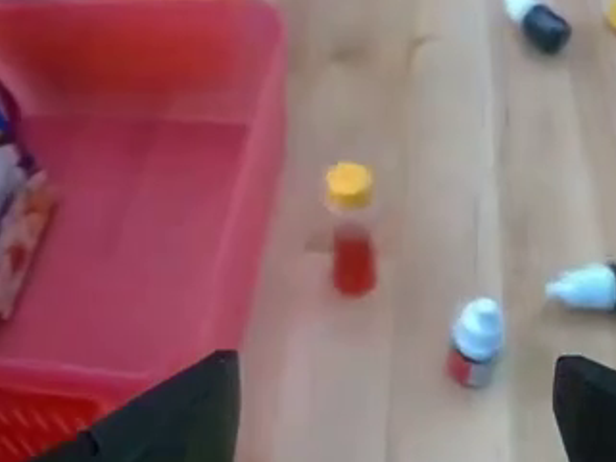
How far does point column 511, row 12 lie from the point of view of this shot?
Somewhere near 36.3 cm.
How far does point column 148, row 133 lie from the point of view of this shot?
Somewhere near 33.9 cm.
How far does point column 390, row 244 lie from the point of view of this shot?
Somewhere near 28.1 cm.
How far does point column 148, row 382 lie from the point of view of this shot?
Somewhere near 18.2 cm.
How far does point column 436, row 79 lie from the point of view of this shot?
Somewhere near 34.6 cm.
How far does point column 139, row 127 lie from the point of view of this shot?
Somewhere near 34.3 cm.
